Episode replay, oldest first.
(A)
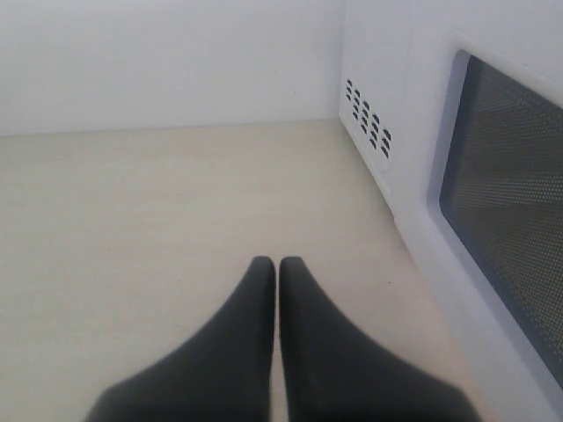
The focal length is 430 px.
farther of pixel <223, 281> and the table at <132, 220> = table at <132, 220>
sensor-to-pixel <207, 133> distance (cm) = 63.8
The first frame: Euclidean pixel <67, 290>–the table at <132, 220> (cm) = 10.4
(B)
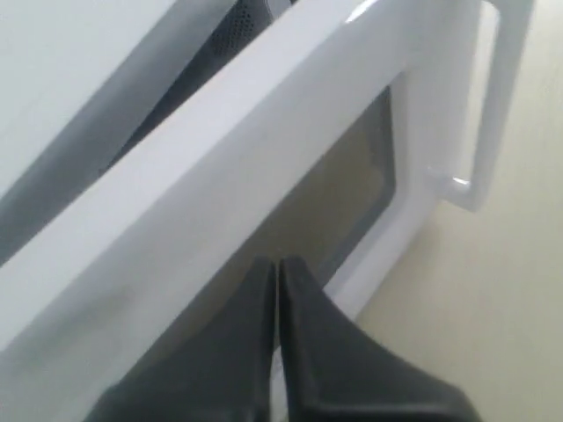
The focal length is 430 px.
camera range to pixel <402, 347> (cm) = 32.6
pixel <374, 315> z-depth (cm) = 34.6
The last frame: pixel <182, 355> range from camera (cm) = 6.9
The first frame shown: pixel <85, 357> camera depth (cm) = 31.9
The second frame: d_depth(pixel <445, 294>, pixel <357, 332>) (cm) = 26.2
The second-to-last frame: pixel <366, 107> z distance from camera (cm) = 50.3
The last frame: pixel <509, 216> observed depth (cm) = 36.1
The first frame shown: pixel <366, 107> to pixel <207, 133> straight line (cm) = 24.8
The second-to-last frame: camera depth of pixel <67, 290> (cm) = 37.6
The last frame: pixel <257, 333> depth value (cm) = 7.7
